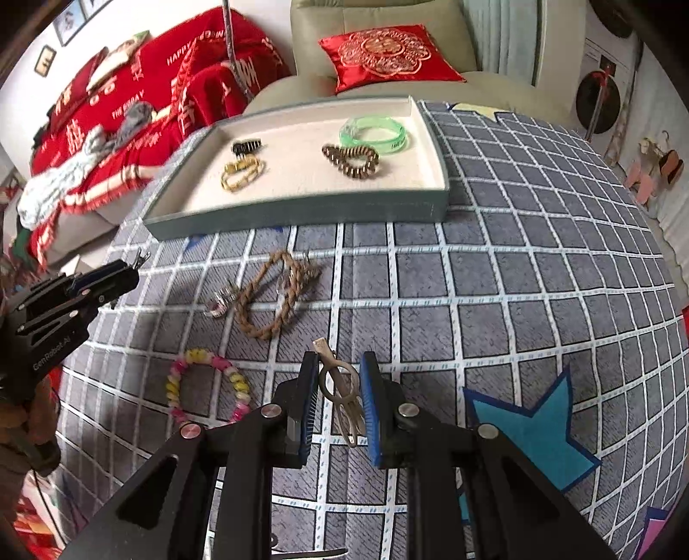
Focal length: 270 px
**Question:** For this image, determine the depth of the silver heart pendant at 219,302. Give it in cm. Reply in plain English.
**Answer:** Seen from the camera, the silver heart pendant at 219,302 lies at a depth of 18.8 centimetres.

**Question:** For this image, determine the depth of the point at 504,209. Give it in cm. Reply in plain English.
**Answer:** Seen from the camera, the point at 504,209 lies at a depth of 19.4 centimetres.

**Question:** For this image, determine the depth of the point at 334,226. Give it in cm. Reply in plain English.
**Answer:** Seen from the camera, the point at 334,226 lies at a depth of 20.9 centimetres.

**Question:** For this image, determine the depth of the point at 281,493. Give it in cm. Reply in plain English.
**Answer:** Seen from the camera, the point at 281,493 lies at a depth of 12.1 centimetres.

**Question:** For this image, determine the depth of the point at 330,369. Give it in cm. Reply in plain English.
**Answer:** Seen from the camera, the point at 330,369 lies at a depth of 12.3 centimetres.

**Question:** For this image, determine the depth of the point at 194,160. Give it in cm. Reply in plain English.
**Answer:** Seen from the camera, the point at 194,160 lies at a depth of 28.1 centimetres.

